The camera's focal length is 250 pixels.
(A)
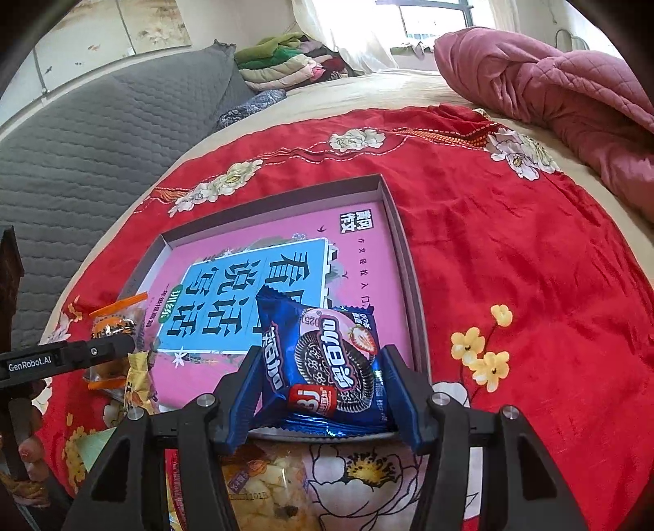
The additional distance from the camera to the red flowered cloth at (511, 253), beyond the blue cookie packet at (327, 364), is 0.06 metres.
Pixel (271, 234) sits 0.26 metres from the camera.
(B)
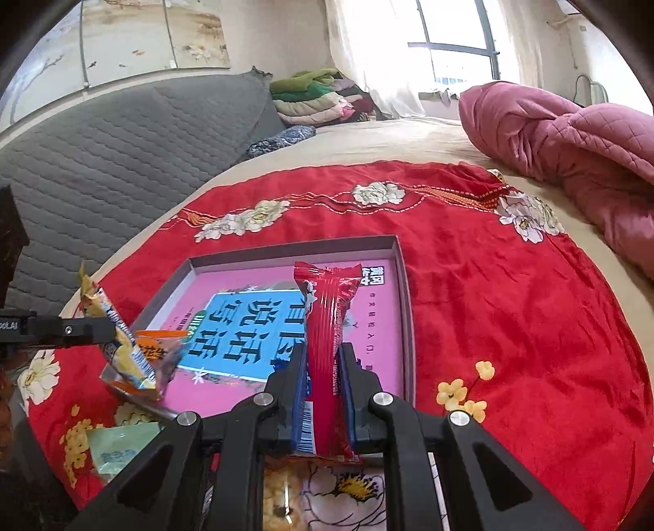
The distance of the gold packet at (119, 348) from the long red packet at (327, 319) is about 0.15 metres.
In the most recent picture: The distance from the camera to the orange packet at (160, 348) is 0.20 metres.
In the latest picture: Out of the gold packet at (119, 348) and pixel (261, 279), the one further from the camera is pixel (261, 279).
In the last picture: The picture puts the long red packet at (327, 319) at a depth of 0.12 metres.
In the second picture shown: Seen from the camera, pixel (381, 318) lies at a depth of 0.22 metres.
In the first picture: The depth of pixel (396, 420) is 0.08 metres.
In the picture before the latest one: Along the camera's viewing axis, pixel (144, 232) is 0.38 metres out.
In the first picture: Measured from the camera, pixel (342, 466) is 0.11 metres away.
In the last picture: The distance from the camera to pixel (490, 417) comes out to 0.13 metres.
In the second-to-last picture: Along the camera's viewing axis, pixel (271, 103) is 1.02 metres out.
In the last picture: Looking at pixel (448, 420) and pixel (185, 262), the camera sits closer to pixel (448, 420).
